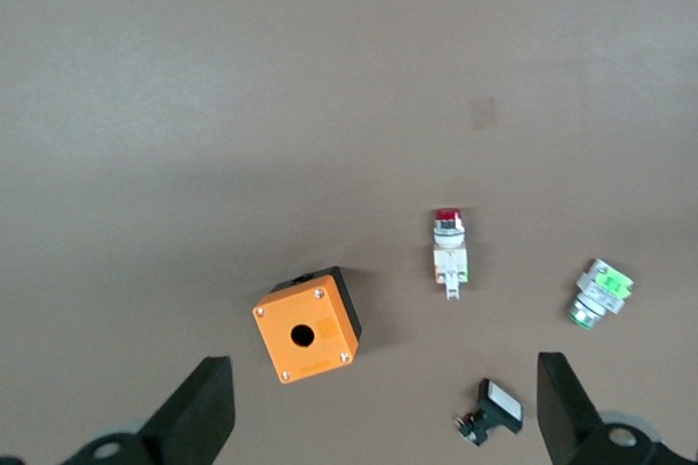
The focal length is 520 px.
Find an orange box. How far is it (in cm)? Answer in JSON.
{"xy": [308, 324], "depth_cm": 46.4}
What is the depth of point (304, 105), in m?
0.504
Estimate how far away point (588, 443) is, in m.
0.106
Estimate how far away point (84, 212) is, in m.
0.524
